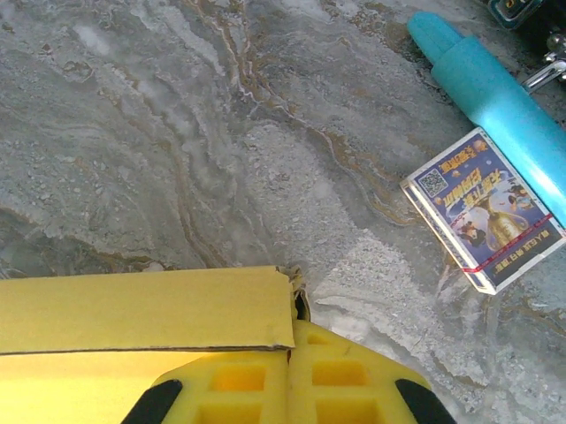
**Question:** In this image, should the gripper shift left or right to narrow the gap between itself and the teal tube located at (x=495, y=97)?
Options: right | left
**Answer:** right

**Question:** To keep away from the card pack located at (x=482, y=208), should the gripper head left or head right?
Options: right | left
**Answer:** left

**Question:** In the image, should the teal tube located at (x=495, y=97) move up or down to reach the card pack located at (x=482, y=208)?
Options: up | down
**Answer:** down

**Question:** would the gripper's fingertips end up short of the card pack located at (x=482, y=208) after going 3 in forward?
Options: Yes | No
**Answer:** Yes

**Question:** Picture the gripper moving 10 in forward the way it points: would its fingertips end up short of the teal tube located at (x=495, y=97)?
Options: No | Yes
**Answer:** No

